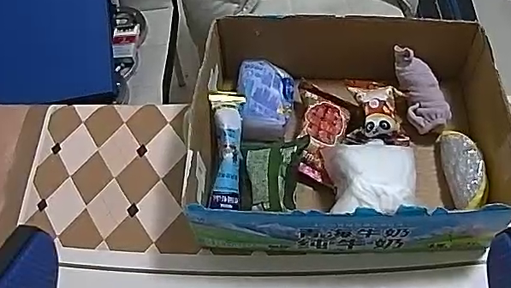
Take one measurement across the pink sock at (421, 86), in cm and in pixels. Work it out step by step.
True size: about 10.4 cm
Edge pixels: (413, 51), (433, 134)
Size in the image = sqrt((433 - 413)^2 + (134 - 51)^2) = 85 px
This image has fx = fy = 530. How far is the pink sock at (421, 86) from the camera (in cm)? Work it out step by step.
Distance from the camera = focal length * true size / size in the image = 530 * 10.4 / 85 = 64.8 cm
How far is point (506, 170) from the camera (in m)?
0.500
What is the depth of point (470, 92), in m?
0.625
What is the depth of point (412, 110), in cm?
60.8
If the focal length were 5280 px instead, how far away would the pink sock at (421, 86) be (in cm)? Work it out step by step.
Distance from the camera = focal length * true size / size in the image = 5280 * 10.4 / 85 = 646.0 cm
